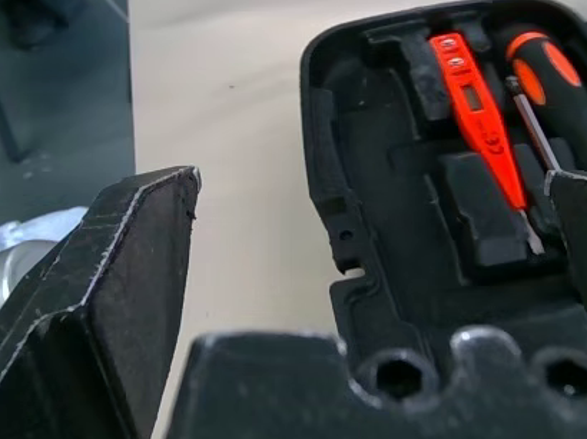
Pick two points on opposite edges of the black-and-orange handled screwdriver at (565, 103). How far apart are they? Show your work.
Physical span ≈ 2.2 cm
Endpoints: (541, 119), (586, 91)
Apparent span = √((586 − 541)² + (119 − 91)²) = 53 px
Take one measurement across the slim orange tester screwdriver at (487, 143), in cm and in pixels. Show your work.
Physical span ≈ 1.5 cm
Endpoints: (474, 150), (507, 135)
Apparent span = √((507 − 474)² + (150 − 135)²) = 36 px
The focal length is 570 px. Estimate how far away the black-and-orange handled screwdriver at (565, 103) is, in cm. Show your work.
Depth = focal length × physical span / apparent span = 570 × 2.2 / 53 = 23.7 cm
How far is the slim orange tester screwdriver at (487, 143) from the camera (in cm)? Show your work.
Depth = focal length × physical span / apparent span = 570 × 1.5 / 36 = 23.8 cm
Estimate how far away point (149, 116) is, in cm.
28.8
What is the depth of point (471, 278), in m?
0.205
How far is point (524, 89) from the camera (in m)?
0.255
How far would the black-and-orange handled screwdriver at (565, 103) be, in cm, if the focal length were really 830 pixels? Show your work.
Depth = focal length × physical span / apparent span = 830 × 2.2 / 53 = 34.5 cm
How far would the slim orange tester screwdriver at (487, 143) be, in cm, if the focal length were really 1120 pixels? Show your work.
Depth = focal length × physical span / apparent span = 1120 × 1.5 / 36 = 46.7 cm
